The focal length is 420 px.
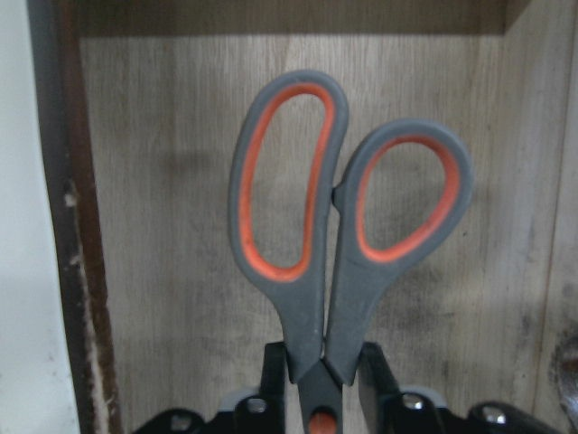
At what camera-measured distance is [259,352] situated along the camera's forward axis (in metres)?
0.22

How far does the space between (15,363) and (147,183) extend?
0.356ft

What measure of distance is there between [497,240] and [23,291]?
0.647ft

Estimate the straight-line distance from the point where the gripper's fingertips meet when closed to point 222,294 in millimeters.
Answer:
73

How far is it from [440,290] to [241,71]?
5.67 inches

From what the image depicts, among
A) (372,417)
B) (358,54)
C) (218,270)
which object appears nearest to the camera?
(372,417)

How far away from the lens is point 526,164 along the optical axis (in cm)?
19.7

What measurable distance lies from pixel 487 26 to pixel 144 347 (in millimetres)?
227

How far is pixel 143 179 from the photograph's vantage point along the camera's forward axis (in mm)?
205

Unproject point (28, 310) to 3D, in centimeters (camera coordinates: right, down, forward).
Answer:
(-7.3, 2.6, 11.6)

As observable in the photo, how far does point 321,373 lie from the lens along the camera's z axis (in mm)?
143

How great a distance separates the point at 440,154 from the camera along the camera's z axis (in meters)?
0.13

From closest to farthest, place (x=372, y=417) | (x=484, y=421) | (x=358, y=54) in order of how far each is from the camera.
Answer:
(x=484, y=421), (x=372, y=417), (x=358, y=54)

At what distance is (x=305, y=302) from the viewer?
0.14 meters

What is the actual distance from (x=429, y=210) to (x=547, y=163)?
0.06m

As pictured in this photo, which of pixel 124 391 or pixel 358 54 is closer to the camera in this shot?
pixel 358 54

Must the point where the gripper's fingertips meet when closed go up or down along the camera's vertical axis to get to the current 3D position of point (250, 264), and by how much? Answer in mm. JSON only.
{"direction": "up", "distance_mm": 43}

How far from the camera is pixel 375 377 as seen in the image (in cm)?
13.1

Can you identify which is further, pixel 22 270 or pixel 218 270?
pixel 218 270

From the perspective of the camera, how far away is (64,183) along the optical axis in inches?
4.73

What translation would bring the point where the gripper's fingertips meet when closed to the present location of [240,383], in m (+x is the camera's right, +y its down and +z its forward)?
(-0.038, 0.029, 0.061)

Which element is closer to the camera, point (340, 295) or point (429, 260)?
point (340, 295)

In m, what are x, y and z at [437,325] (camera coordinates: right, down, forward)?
(0.075, 0.055, 0.214)

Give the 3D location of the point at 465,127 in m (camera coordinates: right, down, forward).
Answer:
(0.083, -0.043, 0.197)

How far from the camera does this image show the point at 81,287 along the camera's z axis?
0.415 feet

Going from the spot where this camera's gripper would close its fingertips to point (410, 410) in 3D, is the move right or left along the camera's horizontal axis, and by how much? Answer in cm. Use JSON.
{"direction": "right", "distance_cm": 1.9}

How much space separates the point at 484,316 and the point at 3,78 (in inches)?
8.65
